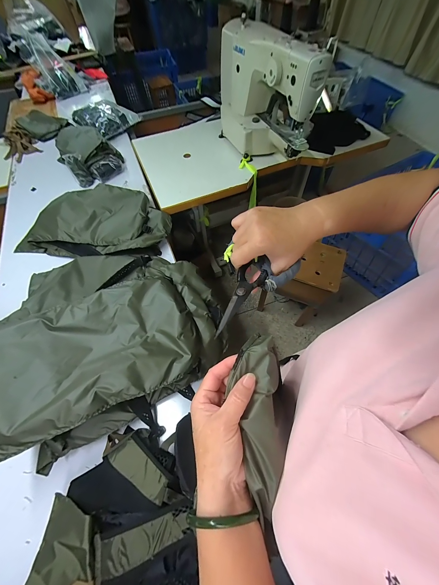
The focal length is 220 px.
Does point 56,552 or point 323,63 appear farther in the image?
point 323,63

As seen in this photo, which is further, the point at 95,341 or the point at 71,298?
the point at 71,298

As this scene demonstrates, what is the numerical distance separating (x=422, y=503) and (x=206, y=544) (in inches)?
7.19

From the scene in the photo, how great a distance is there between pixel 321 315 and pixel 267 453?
1.351m

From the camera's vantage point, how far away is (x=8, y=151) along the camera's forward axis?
1.128 meters

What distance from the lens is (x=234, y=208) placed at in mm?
1497

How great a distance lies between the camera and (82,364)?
48.3 centimetres

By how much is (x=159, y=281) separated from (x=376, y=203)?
1.570ft

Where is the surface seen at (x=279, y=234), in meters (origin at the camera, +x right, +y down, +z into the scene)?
(0.075, -0.072, 0.271)

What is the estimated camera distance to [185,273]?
0.659 meters

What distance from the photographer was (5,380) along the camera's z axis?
1.399 feet

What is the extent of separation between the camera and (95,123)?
1.166 m

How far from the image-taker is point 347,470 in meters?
0.187

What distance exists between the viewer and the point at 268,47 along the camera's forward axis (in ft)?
2.432

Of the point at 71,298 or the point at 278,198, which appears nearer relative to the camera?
the point at 71,298

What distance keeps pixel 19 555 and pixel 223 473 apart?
574mm

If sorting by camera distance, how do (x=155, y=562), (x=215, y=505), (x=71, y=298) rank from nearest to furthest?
1. (x=215, y=505)
2. (x=155, y=562)
3. (x=71, y=298)

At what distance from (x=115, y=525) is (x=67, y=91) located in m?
2.167

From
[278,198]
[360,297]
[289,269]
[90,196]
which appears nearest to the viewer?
[289,269]

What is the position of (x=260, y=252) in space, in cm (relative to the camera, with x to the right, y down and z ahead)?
(5.2, -5.1, 27.6)

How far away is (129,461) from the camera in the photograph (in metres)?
0.445

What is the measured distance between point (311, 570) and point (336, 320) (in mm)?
1429

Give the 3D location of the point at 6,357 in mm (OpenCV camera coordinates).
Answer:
(-434, 132, 442)
